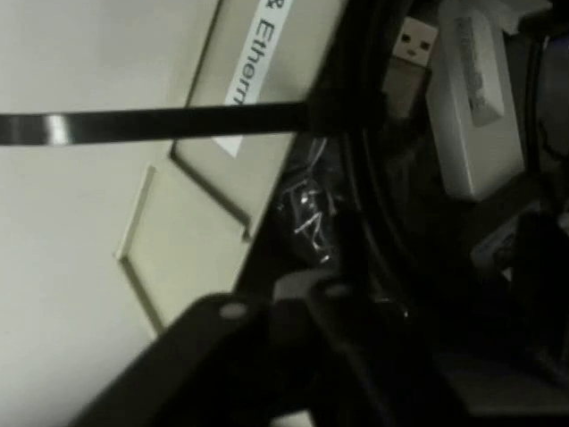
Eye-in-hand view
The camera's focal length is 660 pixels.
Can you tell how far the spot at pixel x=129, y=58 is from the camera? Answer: It's roughly 22.7cm from the lens.
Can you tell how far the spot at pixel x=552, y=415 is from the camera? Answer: It's roughly 9.0cm from the lens.
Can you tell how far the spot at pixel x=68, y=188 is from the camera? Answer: It's roughly 24.4cm from the lens.
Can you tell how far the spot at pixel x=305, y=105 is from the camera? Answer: It's roughly 18.3cm from the lens.
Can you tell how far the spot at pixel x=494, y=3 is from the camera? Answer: It's roughly 22.2cm from the lens.
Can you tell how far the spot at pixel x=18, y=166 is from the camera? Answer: It's roughly 23.1cm from the lens.
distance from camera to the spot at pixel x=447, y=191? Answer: Roughly 24.7cm.
